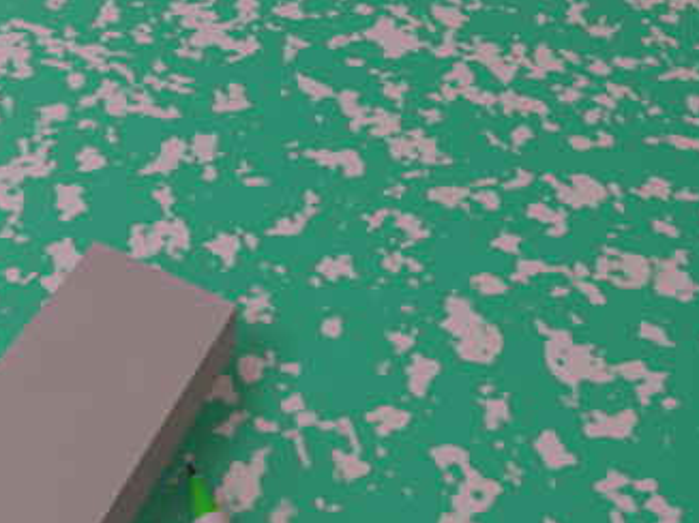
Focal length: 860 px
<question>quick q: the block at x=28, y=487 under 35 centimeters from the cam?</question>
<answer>yes</answer>
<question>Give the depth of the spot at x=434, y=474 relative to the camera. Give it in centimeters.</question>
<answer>21.7 centimeters</answer>
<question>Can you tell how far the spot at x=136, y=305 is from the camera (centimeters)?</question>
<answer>20.5 centimeters</answer>
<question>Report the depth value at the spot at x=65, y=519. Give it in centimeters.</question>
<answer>17.2 centimeters</answer>
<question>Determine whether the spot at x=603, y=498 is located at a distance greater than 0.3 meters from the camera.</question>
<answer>no</answer>
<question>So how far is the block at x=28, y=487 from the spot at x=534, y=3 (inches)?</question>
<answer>10.6 inches</answer>
